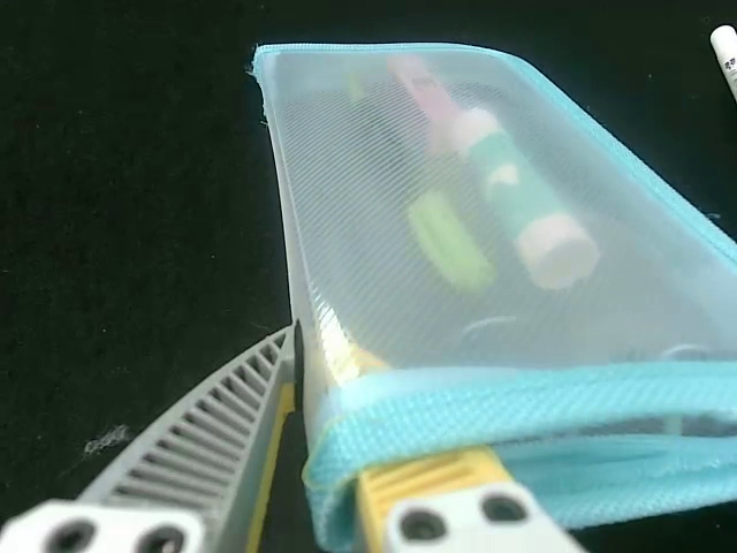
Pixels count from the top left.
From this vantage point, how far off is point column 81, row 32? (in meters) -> 0.26 m
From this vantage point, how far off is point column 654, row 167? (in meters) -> 0.26 m
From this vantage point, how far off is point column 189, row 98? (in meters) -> 0.25 m
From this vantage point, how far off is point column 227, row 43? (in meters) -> 0.26 m
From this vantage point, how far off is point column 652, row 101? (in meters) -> 0.27 m
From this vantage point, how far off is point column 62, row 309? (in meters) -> 0.22 m
